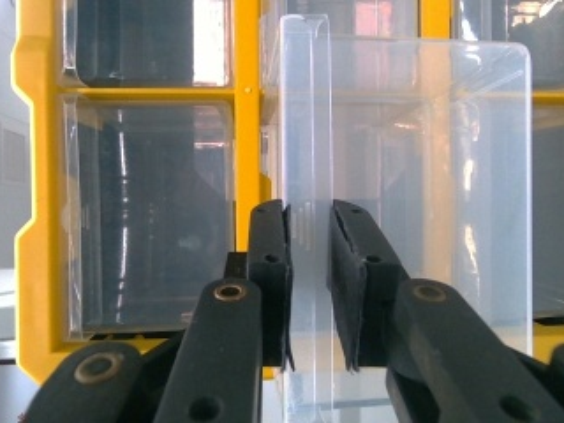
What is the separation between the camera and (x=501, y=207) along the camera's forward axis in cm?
11.1

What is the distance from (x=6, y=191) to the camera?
159.7 centimetres

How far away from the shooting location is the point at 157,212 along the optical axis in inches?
7.36

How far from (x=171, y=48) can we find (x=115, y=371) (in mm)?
169

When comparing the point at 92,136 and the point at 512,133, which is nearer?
the point at 512,133

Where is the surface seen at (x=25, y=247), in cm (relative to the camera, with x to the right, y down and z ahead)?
(-11.4, 1.6, 16.4)

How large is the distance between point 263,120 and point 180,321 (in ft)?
0.353

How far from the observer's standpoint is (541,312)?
0.208 metres

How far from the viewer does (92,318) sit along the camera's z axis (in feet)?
0.582

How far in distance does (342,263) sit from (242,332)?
0.032 m

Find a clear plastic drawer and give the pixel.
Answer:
[420,177]

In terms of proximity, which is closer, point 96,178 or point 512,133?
point 512,133

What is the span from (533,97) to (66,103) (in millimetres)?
229

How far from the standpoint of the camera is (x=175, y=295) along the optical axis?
188 millimetres

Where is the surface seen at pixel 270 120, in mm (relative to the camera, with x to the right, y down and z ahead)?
(-6, -43, 183)

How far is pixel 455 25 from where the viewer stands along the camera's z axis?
0.633 feet

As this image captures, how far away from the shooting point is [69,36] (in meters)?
0.172

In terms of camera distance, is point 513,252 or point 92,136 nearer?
point 513,252
